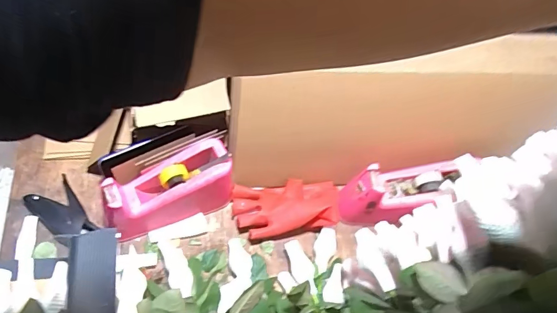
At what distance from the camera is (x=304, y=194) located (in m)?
0.673

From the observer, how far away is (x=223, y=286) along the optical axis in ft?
1.814

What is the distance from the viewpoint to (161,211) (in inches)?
22.96

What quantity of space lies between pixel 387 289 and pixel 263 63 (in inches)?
15.21

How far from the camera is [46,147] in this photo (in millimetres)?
642

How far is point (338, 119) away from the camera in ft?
2.021

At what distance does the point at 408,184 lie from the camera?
654 millimetres

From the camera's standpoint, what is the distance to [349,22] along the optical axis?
0.472ft

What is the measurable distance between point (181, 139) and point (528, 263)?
44.5 centimetres

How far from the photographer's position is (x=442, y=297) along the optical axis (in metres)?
0.410

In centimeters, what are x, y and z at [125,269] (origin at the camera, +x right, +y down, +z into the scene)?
(-21.7, 16.1, 54.2)

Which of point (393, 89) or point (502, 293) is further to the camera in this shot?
point (393, 89)

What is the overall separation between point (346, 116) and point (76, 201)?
43.6cm

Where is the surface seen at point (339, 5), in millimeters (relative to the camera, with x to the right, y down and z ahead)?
(18, -46, 136)

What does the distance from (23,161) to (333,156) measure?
509 millimetres

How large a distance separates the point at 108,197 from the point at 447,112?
0.485 metres

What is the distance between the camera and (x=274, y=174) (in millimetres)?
668

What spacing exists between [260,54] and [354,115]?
0.473 m

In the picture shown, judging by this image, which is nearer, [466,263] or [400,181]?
[466,263]

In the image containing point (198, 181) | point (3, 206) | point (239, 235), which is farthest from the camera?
point (3, 206)

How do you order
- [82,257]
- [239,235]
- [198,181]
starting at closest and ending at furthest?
[82,257] → [198,181] → [239,235]

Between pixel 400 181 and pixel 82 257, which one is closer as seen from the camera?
pixel 82 257

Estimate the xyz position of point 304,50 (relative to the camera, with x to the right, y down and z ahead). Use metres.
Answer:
(0.008, -0.038, 0.156)
